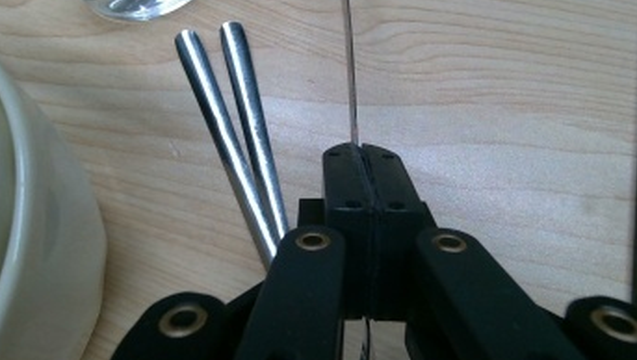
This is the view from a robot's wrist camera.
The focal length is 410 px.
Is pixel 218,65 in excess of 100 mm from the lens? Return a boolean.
True

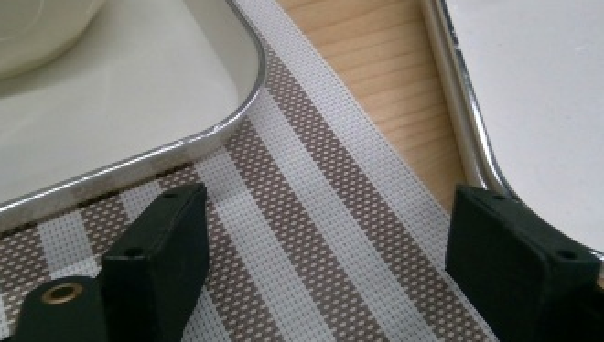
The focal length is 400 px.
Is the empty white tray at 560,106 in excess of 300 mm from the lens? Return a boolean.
False

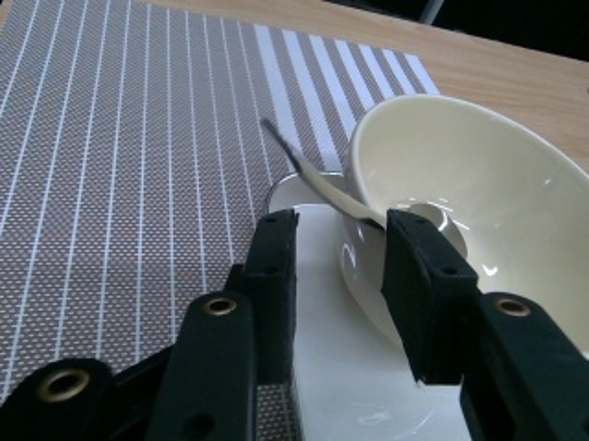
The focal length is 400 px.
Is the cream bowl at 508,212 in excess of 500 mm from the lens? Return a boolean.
False

